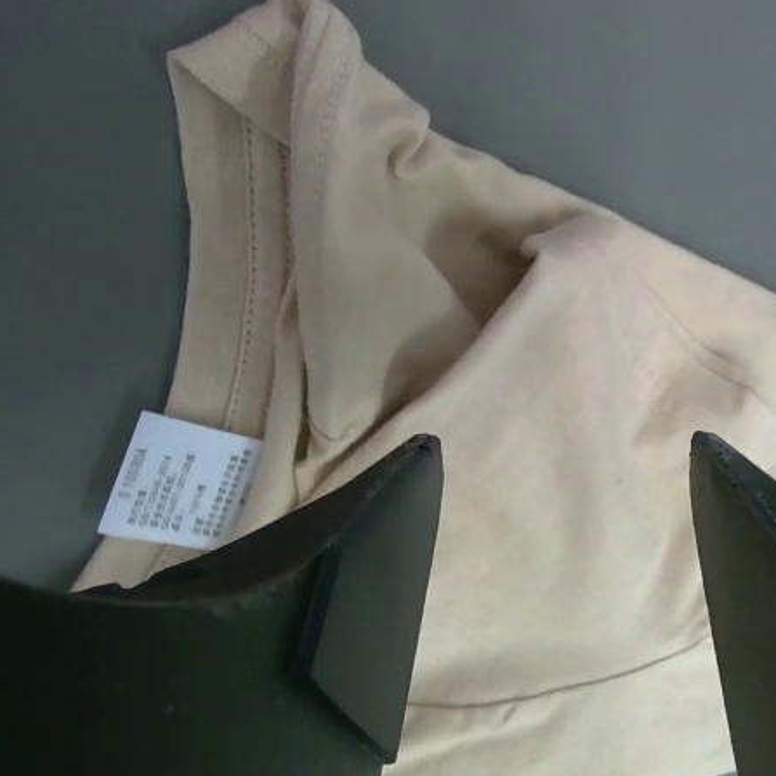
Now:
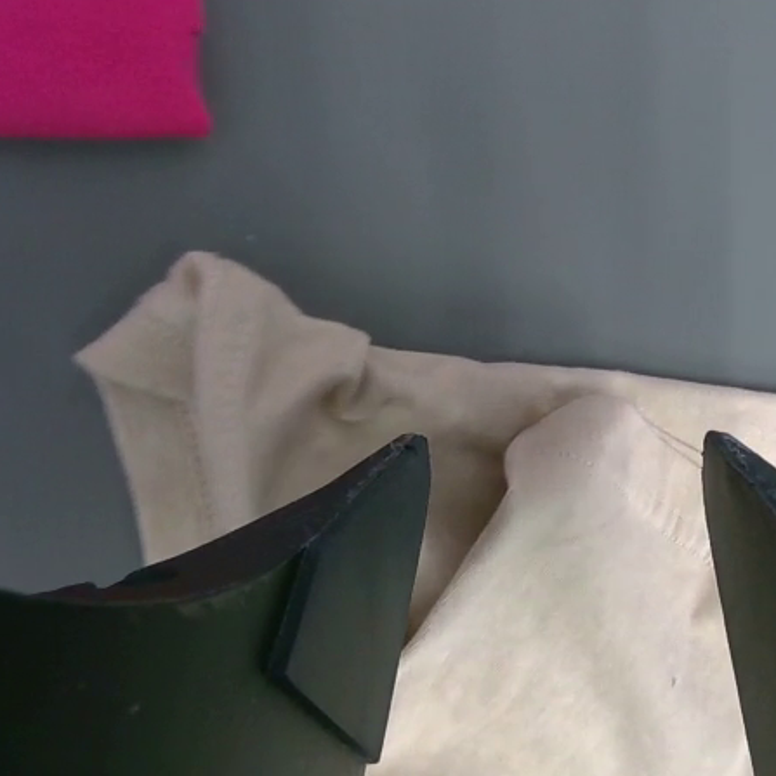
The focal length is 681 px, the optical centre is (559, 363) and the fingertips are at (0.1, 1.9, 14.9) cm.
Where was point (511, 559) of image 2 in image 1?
[514, 344]
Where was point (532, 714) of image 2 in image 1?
[507, 486]
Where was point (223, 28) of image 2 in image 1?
out of view
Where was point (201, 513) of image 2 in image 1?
[248, 246]
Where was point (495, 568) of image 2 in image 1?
[501, 348]
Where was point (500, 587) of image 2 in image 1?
[502, 365]
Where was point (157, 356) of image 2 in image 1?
[250, 73]
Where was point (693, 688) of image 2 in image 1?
[628, 500]
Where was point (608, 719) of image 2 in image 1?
[562, 507]
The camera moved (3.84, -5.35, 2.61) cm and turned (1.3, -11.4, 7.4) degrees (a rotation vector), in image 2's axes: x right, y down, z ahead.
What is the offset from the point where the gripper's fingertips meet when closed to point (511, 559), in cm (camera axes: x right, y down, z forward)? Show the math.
Match in image 1: (514, 344)
Lens distortion: small
Without the rotation = (514, 344) rotated by (-1.3, 11.4, -7.4) degrees = (649, 357)
Disparity in y = 357 - 559 = -202 px
Pixels from centre = 357 - 363 = -6 px
Depth = (focal length × move down - pixels from centre × move ahead) / disparity = (681 × (-5.35) - (-6) × 2.61) / (-202) = (-3643.35 - (-15.66)) / (-202) = -3627.69 / (-202) = 18.0 cm
Right of the camera = (x - centre x) × depth / focal length = (511 - 559) × 18.0 / 681 = -1.3 cm
Down from the camera = (y - centre y) × depth / focal length = (559 - 363) × 18.0 / 681 = 5.2 cm
From the fingertips = (right, down, depth) - fingertips = (-1.3, 5.2, 18.0) - (0.1, 1.9, 14.9) = (-1.4, 3.3, 3.1) cm
Between the fingers? no
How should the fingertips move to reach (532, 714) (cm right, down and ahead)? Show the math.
Match in image 1: (507, 486)
Lens distortion: small
Without the rotation = (507, 486) rotated by (-1.3, 11.4, -7.4) degrees = (660, 500)
Disparity in y = 500 - 714 = -214 px
Pixels from centre = 500 - 363 = 137 px
Depth = (focal length × move down - pixels from centre × move ahead) / disparity = (681 × (-5.35) - 137 × 2.61) / (-214) = (-3643.35 - 357.57) / (-214) = -4000.92 / (-214) = 18.7 cm
Right of the camera = (x - centre x) × depth / focal length = (532 - 559) × 18.7 / 681 = -0.7 cm
Down from the camera = (y - centre y) × depth / focal length = (714 - 363) × 18.7 / 681 = 9.6 cm
From the fingertips = (right, down, depth) - fingertips = (-0.7, 9.6, 18.7) - (0.1, 1.9, 14.9) = (-0.8, 7.7, 3.8) cm
Between the fingers? no
